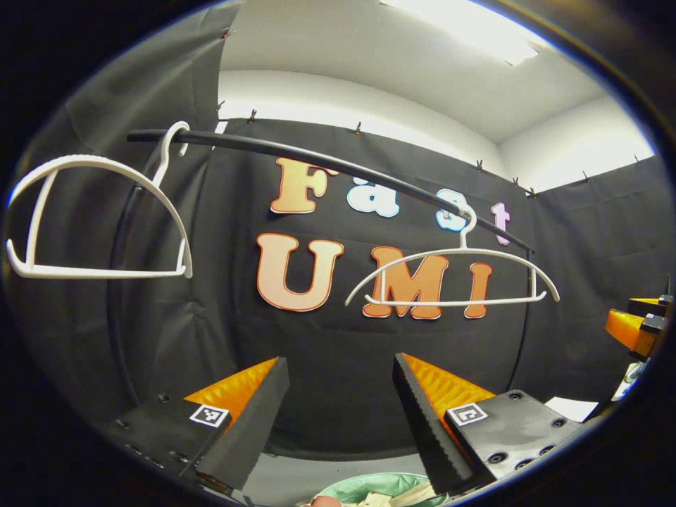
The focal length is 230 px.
The spot at x=517, y=212 to the spot at x=511, y=308, how far? Give it in millimeters. -> 657
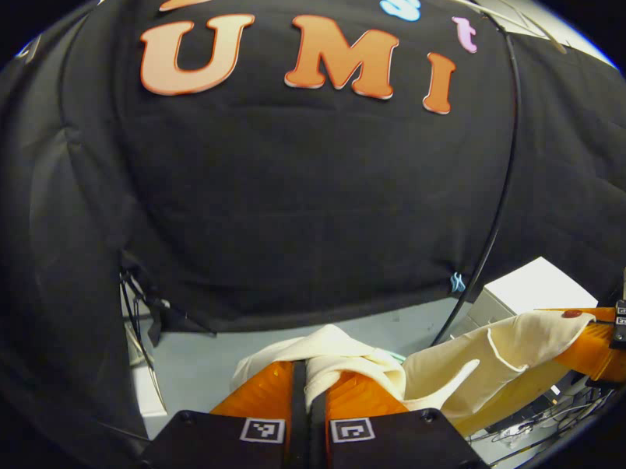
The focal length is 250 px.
The spot at x=193, y=302 to the spot at x=399, y=201, how far? Give it in millimeters. -> 914
